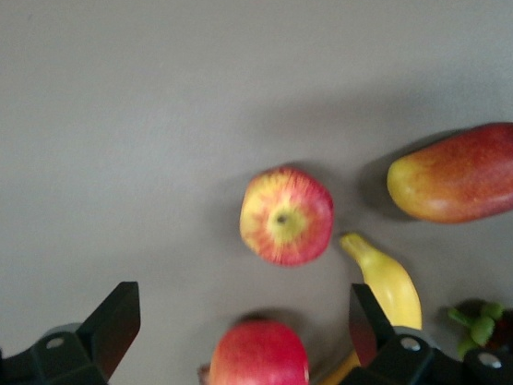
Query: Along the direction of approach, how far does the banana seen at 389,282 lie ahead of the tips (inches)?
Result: Approximately 4 inches.
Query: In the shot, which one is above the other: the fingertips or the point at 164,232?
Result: The point at 164,232 appears above the fingertips in the shot.
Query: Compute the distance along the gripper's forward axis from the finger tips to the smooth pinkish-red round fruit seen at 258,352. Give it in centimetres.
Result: Approximately 9 centimetres.
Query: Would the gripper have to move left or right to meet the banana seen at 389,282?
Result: Right.
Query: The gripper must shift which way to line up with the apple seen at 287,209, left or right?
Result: Right.
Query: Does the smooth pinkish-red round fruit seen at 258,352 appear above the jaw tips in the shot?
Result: Nope.
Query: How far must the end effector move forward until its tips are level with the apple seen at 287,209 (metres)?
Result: Approximately 0.08 metres.
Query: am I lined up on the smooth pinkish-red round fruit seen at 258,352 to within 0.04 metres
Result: Nope.
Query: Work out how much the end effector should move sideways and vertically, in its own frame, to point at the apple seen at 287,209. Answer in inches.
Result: Right 1 inch, up 1 inch.
